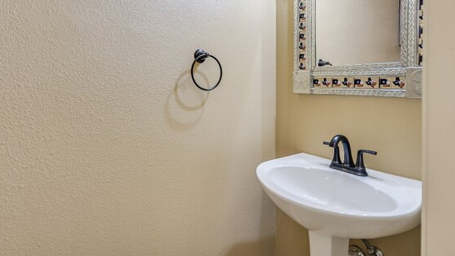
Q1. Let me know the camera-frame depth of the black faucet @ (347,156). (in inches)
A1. Approximately 43.7 inches.

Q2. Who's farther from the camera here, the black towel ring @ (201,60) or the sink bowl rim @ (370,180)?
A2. I'd go with the black towel ring.

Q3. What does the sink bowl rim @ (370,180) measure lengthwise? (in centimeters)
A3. About 50.1 centimeters, I think.

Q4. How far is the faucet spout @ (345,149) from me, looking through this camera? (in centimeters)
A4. 111.6 centimeters from the camera.

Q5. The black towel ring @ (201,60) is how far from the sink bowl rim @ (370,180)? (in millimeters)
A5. Straight line: 694 millimeters.

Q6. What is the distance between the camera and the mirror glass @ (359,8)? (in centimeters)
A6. Somewhere near 114.6 centimeters.

